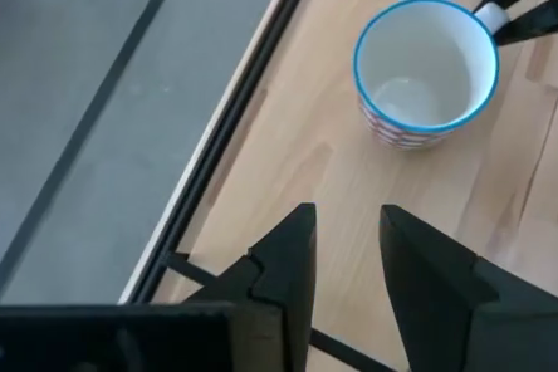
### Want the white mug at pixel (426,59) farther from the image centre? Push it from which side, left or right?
left

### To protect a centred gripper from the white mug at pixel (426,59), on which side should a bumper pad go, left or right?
right

